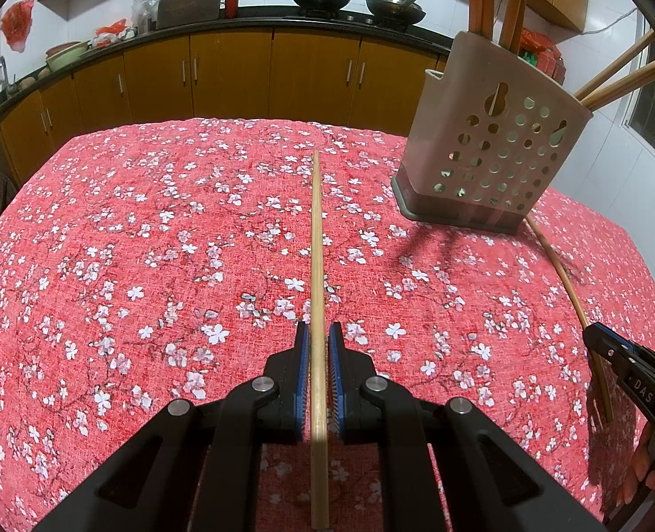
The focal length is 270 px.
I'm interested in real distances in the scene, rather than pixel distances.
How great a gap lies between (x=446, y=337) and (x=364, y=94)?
126.6 cm

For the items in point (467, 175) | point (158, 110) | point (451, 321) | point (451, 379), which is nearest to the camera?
point (451, 379)

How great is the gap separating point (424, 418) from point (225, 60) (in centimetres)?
133.5

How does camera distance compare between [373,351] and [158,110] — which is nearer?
[373,351]

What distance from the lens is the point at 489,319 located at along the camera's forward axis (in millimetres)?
150

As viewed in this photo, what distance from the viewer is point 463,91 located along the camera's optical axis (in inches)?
4.67

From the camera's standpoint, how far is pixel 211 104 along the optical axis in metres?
1.05

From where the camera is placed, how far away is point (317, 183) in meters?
0.20

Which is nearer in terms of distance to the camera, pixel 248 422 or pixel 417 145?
pixel 248 422

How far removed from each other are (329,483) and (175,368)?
0.09 metres

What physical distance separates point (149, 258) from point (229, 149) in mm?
137

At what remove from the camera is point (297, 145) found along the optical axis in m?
0.24

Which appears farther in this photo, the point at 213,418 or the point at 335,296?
the point at 335,296

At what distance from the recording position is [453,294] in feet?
0.52

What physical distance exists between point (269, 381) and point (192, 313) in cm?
7.3

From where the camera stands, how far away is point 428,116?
6.16 inches

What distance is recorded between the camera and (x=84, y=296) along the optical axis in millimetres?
116

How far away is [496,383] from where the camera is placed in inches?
4.83

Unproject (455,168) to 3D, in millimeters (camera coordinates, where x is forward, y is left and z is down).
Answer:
(165, -88, -67)

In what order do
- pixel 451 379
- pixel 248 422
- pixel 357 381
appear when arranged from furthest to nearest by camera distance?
pixel 451 379
pixel 357 381
pixel 248 422

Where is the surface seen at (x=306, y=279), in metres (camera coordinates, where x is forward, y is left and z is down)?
(0.151, 0.012, 0.007)

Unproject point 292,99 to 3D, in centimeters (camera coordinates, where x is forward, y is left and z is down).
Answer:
(108.5, 15.6, -76.9)

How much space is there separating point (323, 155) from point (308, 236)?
10.8 centimetres
